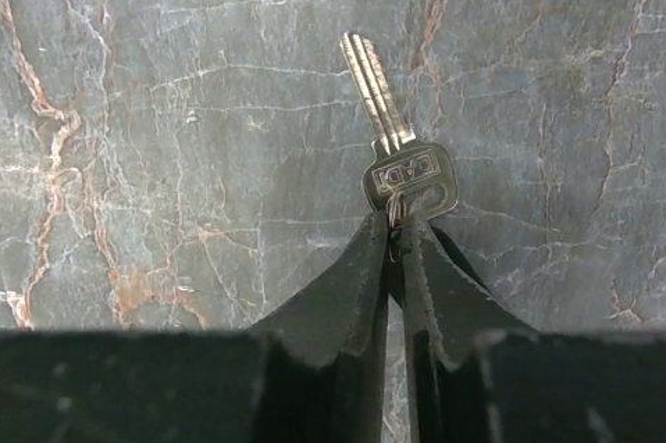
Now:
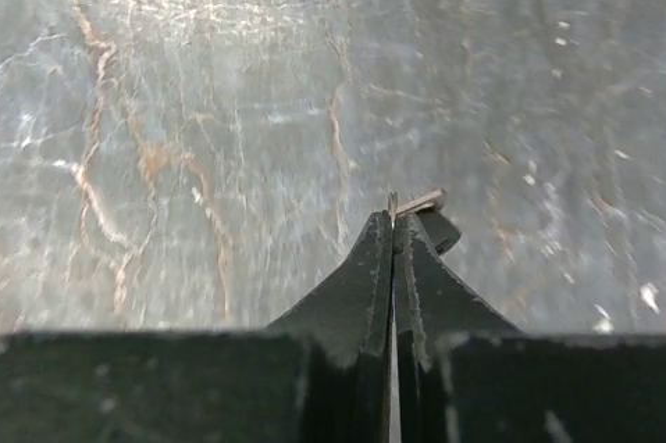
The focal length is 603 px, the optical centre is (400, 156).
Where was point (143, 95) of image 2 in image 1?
[120, 195]
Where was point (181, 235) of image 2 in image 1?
hidden
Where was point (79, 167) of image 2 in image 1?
[19, 297]
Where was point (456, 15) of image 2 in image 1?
[601, 105]
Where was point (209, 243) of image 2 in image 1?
hidden
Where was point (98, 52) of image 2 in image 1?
[51, 125]
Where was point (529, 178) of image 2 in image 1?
hidden
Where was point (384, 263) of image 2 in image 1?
on the gripper
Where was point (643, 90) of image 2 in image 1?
out of view
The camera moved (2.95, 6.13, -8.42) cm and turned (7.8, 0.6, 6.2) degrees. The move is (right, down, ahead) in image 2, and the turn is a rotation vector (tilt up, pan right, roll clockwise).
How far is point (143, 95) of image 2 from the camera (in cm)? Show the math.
Match in image 1: (120, 195)
Lens distortion: small
With the camera's turn undone = (120, 195) rotated by (-7.8, -0.6, -6.2) degrees = (117, 310)
Parallax in y = 310 - 95 = 215 px
Pixels from centre = 310 - 156 = 154 px
Depth = (focal length * move down - pixels from centre * move ahead) / parallax = (603 * 6.13 - 154 * (-8.42)) / 215 = (3696.39 - (-1296.68)) / 215 = 4993.07 / 215 = 23.2 cm
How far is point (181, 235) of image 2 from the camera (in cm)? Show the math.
Match in image 1: hidden, so can't triangulate
Estimated depth: about 23.2 cm
